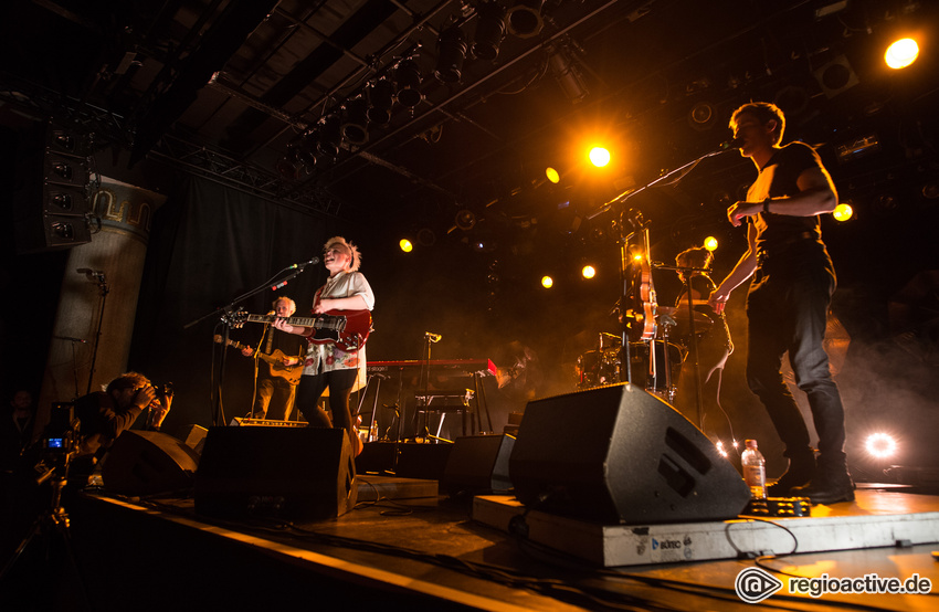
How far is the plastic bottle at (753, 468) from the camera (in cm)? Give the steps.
Edges: (753, 439), (755, 498)
Physical size ≈ 33.5 cm
Size in pixels = √((755 - 753)² + (498 - 439)²) = 59 px
Focal length ≈ 470 px
Depth = focal length · physical size / size in pixels = 470 · 33.5 / 59 = 266.9 cm
